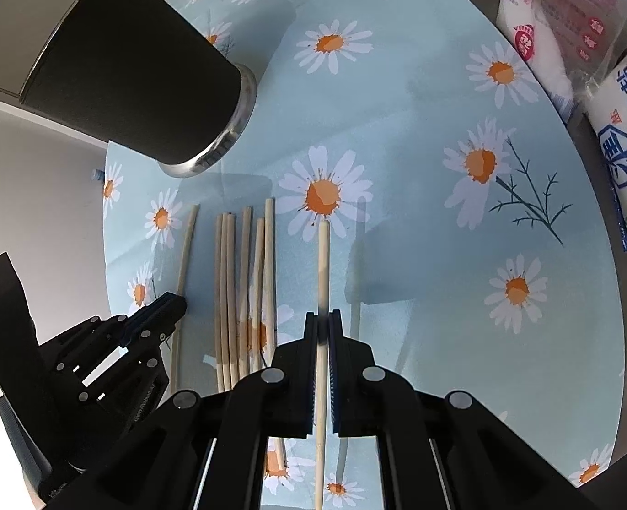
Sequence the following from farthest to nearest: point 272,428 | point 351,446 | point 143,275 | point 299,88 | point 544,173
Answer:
point 143,275, point 299,88, point 351,446, point 544,173, point 272,428

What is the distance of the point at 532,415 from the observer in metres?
0.111

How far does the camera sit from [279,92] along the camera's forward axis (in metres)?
0.192

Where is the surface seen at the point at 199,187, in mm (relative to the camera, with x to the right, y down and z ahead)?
(-93, -54, 211)

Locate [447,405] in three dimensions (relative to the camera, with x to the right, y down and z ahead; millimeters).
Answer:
(37, 42, 63)

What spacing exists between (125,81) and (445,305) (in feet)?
0.734

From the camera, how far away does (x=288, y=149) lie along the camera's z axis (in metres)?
0.184

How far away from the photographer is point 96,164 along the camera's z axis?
1193 millimetres

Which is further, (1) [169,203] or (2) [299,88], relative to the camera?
(1) [169,203]

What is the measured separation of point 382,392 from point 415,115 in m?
0.158

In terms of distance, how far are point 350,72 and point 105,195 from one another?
12.16 inches

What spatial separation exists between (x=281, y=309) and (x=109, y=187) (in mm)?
279

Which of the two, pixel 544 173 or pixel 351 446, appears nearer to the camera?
pixel 544 173

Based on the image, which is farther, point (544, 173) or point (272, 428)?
point (544, 173)

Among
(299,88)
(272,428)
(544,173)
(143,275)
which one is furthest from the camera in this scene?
(143,275)

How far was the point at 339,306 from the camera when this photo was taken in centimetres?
16.2

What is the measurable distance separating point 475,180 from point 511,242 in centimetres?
4.1

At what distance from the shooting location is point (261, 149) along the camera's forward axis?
0.192m

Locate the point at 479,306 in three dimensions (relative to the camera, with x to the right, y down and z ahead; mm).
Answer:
(91, 28, 134)

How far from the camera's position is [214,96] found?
0.565ft

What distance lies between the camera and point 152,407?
0.118 m

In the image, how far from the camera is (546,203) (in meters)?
0.121

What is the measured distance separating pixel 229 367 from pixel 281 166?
0.482 feet
